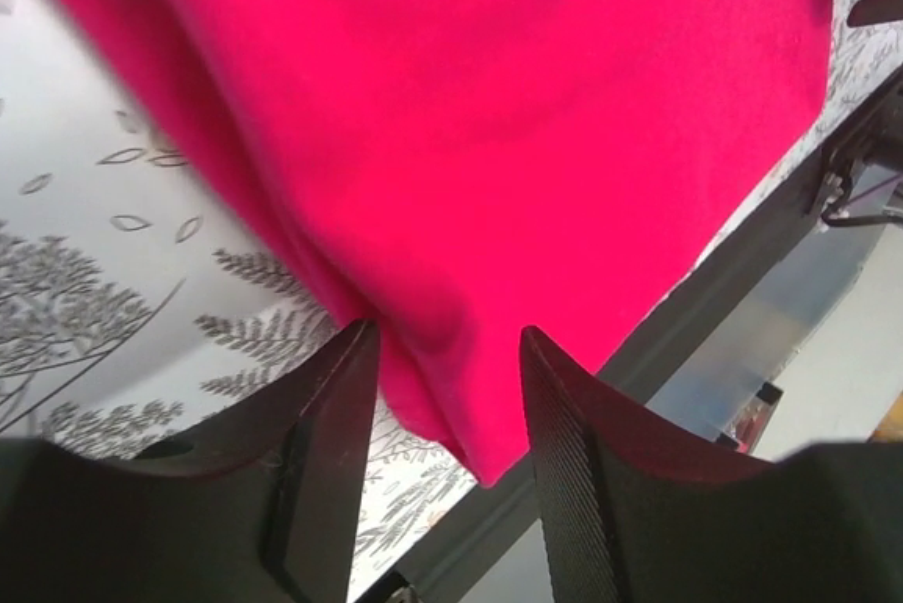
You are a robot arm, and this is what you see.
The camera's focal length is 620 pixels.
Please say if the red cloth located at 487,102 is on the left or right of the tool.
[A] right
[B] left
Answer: A
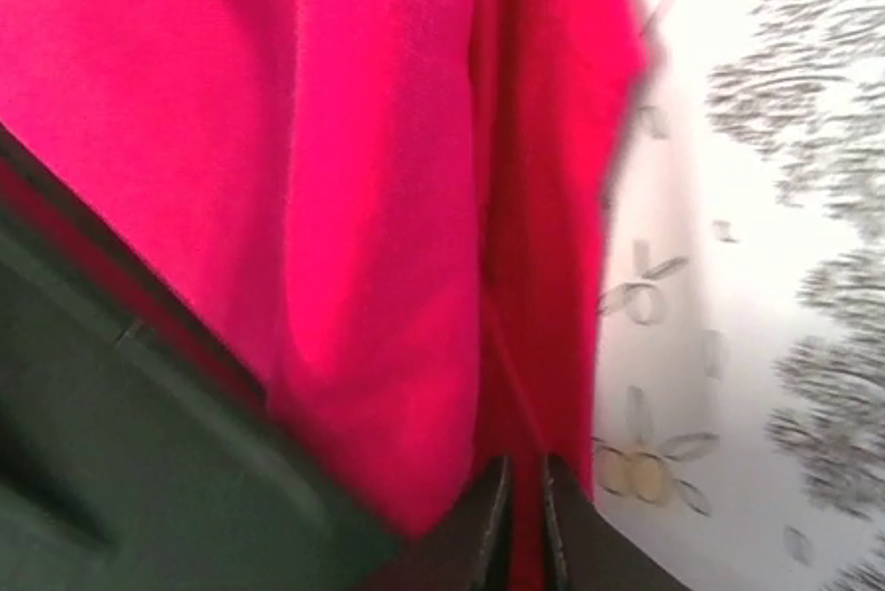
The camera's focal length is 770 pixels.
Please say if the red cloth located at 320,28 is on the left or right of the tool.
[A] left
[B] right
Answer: A
